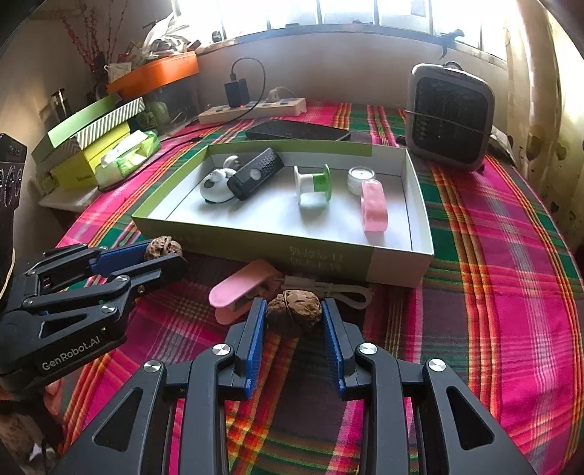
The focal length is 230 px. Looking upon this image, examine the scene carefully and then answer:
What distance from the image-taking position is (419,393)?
0.193ft

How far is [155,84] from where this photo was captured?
411mm

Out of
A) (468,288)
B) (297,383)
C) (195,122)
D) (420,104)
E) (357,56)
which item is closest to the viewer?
(297,383)

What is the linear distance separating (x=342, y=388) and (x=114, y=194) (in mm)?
426

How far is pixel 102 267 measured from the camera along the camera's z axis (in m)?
0.118

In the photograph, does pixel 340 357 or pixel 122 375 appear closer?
pixel 340 357

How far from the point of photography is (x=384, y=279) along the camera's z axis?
14.0 cm

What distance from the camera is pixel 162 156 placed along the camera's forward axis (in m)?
0.372

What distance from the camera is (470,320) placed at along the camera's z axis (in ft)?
0.380

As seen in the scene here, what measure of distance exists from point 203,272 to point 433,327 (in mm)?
171

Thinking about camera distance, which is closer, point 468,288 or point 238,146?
point 468,288

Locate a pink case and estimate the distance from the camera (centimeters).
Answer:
(374, 207), 16.8 centimeters

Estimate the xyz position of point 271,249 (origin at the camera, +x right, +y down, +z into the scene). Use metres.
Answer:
(-0.013, 0.008, 0.149)

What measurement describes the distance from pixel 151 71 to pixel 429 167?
2.042ft

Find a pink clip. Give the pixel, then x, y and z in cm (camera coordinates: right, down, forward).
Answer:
(241, 290), at (-2.9, 3.1, 13.1)

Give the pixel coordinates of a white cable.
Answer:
(331,290)

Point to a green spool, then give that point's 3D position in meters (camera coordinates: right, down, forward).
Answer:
(318,181), at (0.023, -0.049, 0.197)

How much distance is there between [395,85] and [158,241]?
586 millimetres

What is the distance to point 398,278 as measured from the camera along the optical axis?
136 mm

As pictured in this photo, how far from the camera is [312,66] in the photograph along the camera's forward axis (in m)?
0.471

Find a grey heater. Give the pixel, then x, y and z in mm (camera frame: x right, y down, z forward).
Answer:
(450,116), at (188, -147, 201)

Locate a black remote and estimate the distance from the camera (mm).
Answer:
(257, 174), 226 mm

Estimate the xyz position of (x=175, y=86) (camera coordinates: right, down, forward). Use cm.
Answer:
(-32.0, -42.3, 48.4)
